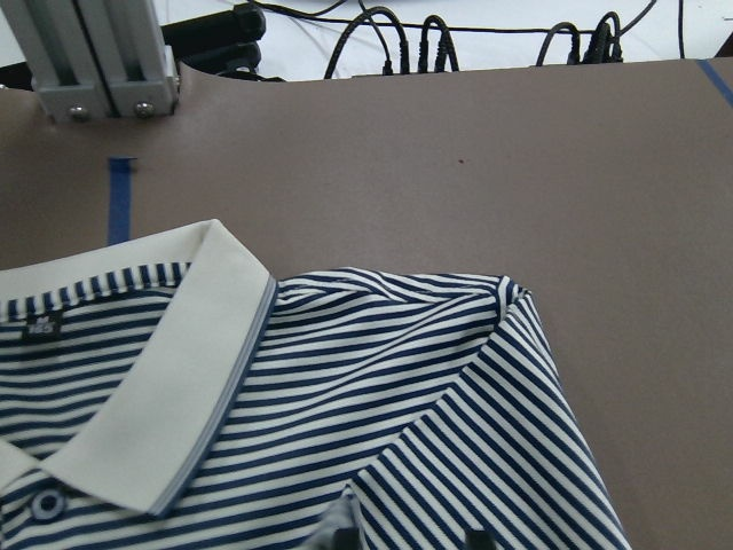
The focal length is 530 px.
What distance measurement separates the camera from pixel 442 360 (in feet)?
0.78

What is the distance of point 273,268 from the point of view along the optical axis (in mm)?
259

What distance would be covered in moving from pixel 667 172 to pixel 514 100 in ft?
0.34

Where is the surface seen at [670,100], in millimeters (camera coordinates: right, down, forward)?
(209, -120, 365)

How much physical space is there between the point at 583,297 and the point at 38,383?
0.25 meters

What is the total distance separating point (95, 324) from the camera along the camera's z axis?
8.94 inches

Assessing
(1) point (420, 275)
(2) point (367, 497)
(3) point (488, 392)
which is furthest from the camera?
(1) point (420, 275)

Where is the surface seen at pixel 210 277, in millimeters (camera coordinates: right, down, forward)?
(-71, 2, 238)

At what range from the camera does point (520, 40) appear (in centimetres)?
55.8

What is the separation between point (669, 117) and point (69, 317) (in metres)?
0.38

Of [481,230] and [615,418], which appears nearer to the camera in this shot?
[615,418]

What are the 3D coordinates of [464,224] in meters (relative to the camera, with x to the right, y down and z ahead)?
(0.052, -0.027, 0.285)

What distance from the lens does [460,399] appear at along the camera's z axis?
0.23 meters

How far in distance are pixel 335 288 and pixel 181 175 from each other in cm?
10.8

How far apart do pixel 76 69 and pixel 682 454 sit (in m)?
0.33

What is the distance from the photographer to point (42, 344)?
0.724ft

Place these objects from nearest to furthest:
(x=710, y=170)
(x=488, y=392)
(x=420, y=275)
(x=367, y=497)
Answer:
(x=367, y=497) → (x=488, y=392) → (x=420, y=275) → (x=710, y=170)

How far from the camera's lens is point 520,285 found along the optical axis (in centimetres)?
26.9

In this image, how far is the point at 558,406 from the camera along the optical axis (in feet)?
0.71

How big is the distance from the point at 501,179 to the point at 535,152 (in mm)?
34

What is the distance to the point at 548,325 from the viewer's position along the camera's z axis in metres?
0.26

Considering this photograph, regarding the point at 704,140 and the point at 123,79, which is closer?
the point at 123,79

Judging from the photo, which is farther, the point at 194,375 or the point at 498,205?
the point at 498,205
